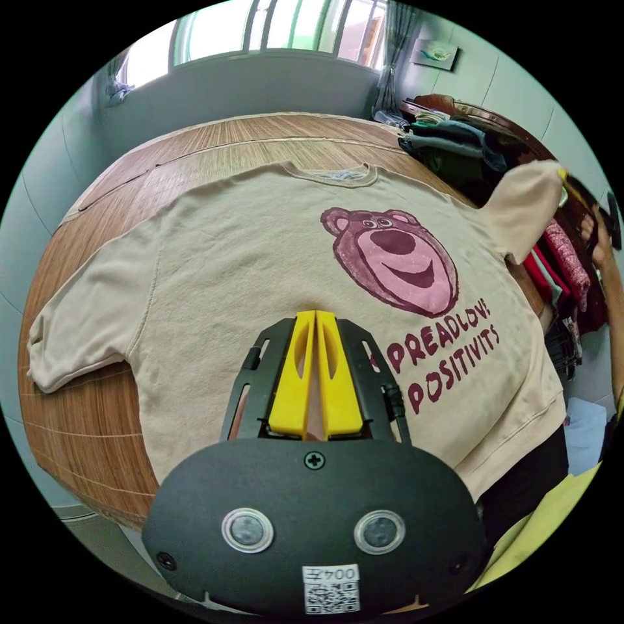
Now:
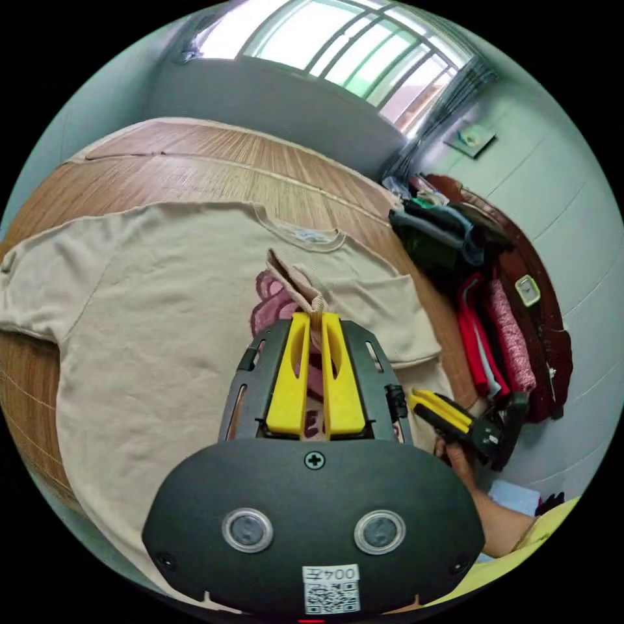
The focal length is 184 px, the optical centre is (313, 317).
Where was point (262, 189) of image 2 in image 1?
[276, 152]
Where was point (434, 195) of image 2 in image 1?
[433, 114]
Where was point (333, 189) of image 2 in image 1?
[337, 135]
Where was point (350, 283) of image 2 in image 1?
[403, 207]
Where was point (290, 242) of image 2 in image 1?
[331, 184]
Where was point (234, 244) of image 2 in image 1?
[283, 199]
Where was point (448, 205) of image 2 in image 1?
[451, 119]
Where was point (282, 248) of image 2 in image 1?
[327, 191]
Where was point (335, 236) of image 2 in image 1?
[368, 170]
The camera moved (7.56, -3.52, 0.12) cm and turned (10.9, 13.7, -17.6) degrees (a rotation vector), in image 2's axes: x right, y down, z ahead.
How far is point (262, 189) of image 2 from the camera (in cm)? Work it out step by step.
In image 1: (276, 152)
Lens distortion: too large to triangulate
Depth: about 43.4 cm
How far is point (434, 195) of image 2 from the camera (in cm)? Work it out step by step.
In image 1: (433, 114)
Lens distortion: too large to triangulate
Depth: about 92.2 cm
